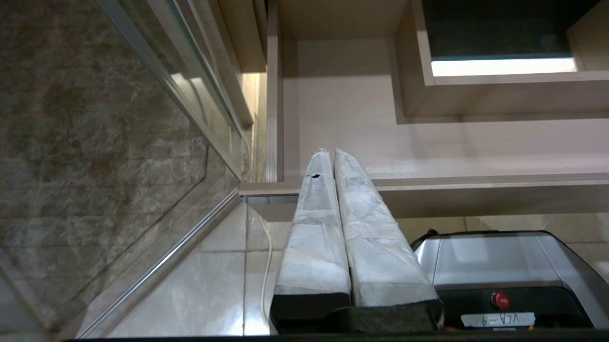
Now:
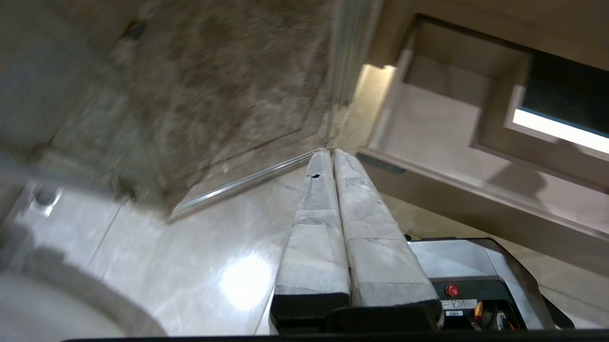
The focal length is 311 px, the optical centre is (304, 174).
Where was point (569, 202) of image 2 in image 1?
[534, 143]
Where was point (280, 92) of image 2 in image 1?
[166, 143]
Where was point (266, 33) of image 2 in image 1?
[127, 80]
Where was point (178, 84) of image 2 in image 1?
[34, 180]
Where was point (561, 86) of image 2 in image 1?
[467, 19]
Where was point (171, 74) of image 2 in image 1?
[22, 171]
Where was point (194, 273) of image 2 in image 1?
out of view
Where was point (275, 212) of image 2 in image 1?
[210, 289]
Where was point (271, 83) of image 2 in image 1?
[152, 136]
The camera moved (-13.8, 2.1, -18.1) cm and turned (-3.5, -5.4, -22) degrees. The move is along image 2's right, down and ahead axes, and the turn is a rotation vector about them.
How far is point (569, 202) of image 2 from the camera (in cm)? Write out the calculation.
Same point in image 1: (534, 143)
Lens distortion: small
Without the rotation = (534, 143) rotated by (3.5, 5.4, 22) degrees = (580, 223)
Disparity in y = 223 - 202 = 21 px
Pixels from centre = 223 - 174 = 49 px
Depth = (focal length * move down - pixels from centre * move ahead) / disparity = (311 * 2.1 - 49 * (-18.1)) / 21 = (653.1 - (-886.9)) / 21 = 1540 / 21 = 73.3 cm
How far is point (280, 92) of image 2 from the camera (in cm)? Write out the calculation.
Same point in image 1: (166, 143)
Lens distortion: small
Without the rotation = (166, 143) rotated by (3.5, 5.4, 22) degrees = (222, 82)
Disparity in x = 222 - 280 = -58 px
Pixels from centre = 222 - 304 = -82 px
Depth = (focal length * move right - pixels from centre * move ahead) / disparity = (311 * (-13.8) - (-82) * (-18.1)) / (-58) = (-4291.8 - 1484.2) / (-58) = -5776 / (-58) = 99.6 cm
